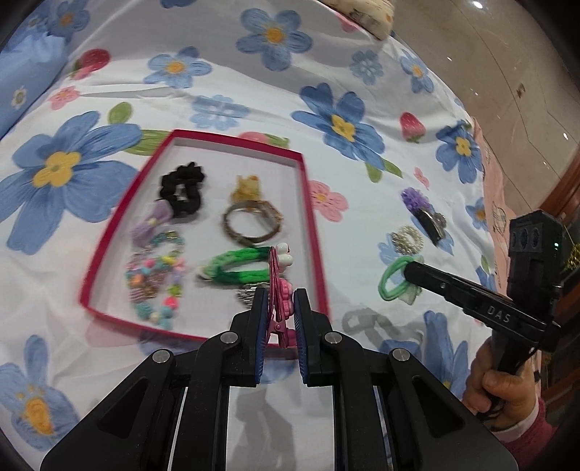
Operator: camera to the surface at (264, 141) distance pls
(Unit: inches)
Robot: 14.1 inches
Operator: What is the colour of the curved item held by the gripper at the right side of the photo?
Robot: Green
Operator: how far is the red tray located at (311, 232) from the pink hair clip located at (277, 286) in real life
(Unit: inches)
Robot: 5.4 inches
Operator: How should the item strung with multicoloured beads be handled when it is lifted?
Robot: It should be grasped gently and lifted without pulling, so that its string is not strained.
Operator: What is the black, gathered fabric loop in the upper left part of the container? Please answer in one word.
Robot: Scrunchie
